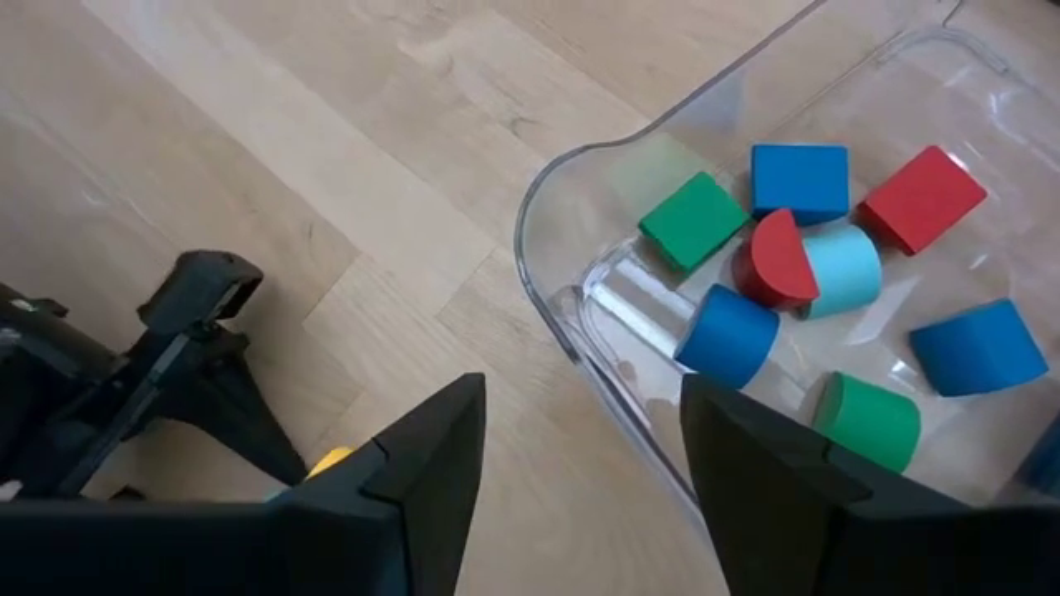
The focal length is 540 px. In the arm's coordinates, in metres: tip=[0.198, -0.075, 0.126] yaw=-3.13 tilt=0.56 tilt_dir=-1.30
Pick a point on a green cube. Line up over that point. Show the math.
Green cube: pixel (693, 222)
Where the gripper would land: (607, 396)
Error right in the picture ≈ 0.038 m
Error up in the picture ≈ 0.073 m
Picture right, in the arm's axes = (cos(yaw), sin(yaw)) = (cos(-3.13), sin(-3.13)) = (-1.000, -0.012)
Picture up, in the arm's axes = (-sin(yaw), cos(yaw)) = (0.012, -1.000)
Move = error right × picture right + error up × picture up = 0.038 × (-1.000, -0.012) + 0.073 × (0.012, -1.000) = (-0.037, -0.073) m
Goal = tip + move = (0.198, -0.075) + (-0.037, -0.073) = (0.161, -0.148) m
Distance to move = √((-0.037)² + (-0.073)²) = 0.082 m
Lined up to begin with (within 0.02 m)? 0.082 ≥ 0.02, so no
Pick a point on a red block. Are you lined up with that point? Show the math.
Red block: pixel (929, 196)
Where the gripper would land: (607, 396)
Error right in the picture ≈ 0.133 m
Error up in the picture ≈ 0.080 m
Picture right, in the arm's axes = (cos(yaw), sin(yaw)) = (cos(-3.13), sin(-3.13)) = (-1.000, -0.012)
Picture up, in the arm's axes = (-sin(yaw), cos(yaw)) = (0.012, -1.000)
Move = error right × picture right + error up × picture up = 0.133 × (-1.000, -0.012) + 0.080 × (0.012, -1.000) = (-0.132, -0.082) m
Goal = tip + move = (0.198, -0.075) + (-0.132, -0.082) = (0.066, -0.157) m
Distance to move = √((-0.132)² + (-0.082)²) = 0.155 m
Lined up (within 0.02 m)? 0.155 ≥ 0.02, so no
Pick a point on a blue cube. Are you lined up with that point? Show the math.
Blue cube: pixel (800, 173)
Where the gripper would land: (607, 396)
Error right in the picture ≈ 0.083 m
Error up in the picture ≈ 0.092 m
Picture right, in the arm's axes = (cos(yaw), sin(yaw)) = (cos(-3.13), sin(-3.13)) = (-1.000, -0.012)
Picture up, in the arm's axes = (-sin(yaw), cos(yaw)) = (0.012, -1.000)
Move = error right × picture right + error up × picture up = 0.083 × (-1.000, -0.012) + 0.092 × (0.012, -1.000) = (-0.082, -0.093) m
Goal = tip + move = (0.198, -0.075) + (-0.082, -0.093) = (0.116, -0.168) m
Distance to move = √((-0.082)² + (-0.093)²) = 0.124 m
Lined up (within 0.02 m)? 0.124 ≥ 0.02, so no
